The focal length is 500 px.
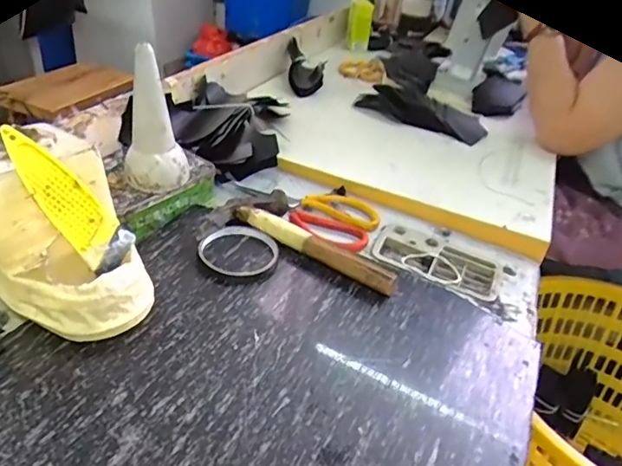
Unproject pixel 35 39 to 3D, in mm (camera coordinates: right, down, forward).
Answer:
(-1155, -813, 2107)

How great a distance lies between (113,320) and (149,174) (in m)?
0.199

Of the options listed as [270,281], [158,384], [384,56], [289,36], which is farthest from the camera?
[384,56]

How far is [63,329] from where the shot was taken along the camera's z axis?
1.292 feet

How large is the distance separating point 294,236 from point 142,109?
0.675 feet

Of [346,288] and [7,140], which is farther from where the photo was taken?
[346,288]

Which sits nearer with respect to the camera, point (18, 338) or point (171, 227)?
point (18, 338)

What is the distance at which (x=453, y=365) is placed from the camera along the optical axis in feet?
1.461

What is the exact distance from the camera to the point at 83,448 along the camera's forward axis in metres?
0.335

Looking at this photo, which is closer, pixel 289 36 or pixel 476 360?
pixel 476 360

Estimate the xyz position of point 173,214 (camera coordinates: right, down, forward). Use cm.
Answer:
(-15.9, -2.2, 58.2)

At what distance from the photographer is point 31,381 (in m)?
0.369

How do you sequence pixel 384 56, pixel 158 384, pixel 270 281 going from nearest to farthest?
1. pixel 158 384
2. pixel 270 281
3. pixel 384 56

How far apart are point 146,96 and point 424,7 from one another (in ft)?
4.014

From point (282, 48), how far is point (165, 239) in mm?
670

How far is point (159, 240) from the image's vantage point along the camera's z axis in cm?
53.0

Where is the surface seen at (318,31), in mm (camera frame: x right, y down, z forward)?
(17, -477, 1188)

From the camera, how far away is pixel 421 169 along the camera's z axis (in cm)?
94.0

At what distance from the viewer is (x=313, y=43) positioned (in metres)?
1.140

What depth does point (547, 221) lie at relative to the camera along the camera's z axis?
765mm

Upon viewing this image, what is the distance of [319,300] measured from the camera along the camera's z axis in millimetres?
487

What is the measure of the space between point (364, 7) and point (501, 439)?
44.96 inches

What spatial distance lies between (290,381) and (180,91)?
0.513m
